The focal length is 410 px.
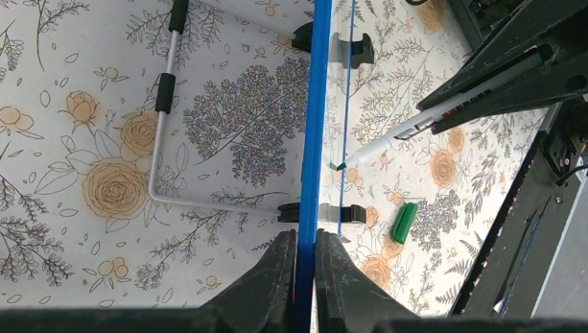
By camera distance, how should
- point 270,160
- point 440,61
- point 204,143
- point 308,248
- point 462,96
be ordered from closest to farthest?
1. point 308,248
2. point 462,96
3. point 204,143
4. point 270,160
5. point 440,61

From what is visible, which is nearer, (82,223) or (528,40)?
(528,40)

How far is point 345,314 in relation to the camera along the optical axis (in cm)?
7.4

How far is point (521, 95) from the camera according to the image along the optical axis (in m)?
0.20

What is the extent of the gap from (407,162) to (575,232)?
14.13 inches

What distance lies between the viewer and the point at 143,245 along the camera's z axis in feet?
0.92

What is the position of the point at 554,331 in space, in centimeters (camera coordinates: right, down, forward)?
(2.2, 1.4, 3.2)

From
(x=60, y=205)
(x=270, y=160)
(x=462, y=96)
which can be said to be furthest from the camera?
(x=270, y=160)

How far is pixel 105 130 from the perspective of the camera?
0.905 feet

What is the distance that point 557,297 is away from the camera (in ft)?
1.78

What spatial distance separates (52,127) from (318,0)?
0.659 feet

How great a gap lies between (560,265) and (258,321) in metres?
0.63

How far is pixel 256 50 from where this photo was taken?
0.34 meters

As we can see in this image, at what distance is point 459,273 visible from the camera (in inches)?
17.58

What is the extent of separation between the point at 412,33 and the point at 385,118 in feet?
0.34

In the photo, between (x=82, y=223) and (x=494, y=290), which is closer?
(x=82, y=223)

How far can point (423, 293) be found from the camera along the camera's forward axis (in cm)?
41.5

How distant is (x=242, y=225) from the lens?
1.045ft

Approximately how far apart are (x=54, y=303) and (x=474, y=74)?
27.6cm

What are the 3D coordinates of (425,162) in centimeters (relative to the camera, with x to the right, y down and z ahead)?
(13.9, -0.4, 42.9)

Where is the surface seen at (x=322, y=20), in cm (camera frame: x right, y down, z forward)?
(1.0, -4.8, 13.8)

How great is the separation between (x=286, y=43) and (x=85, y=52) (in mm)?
152

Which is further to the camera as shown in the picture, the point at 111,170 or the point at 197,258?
the point at 197,258
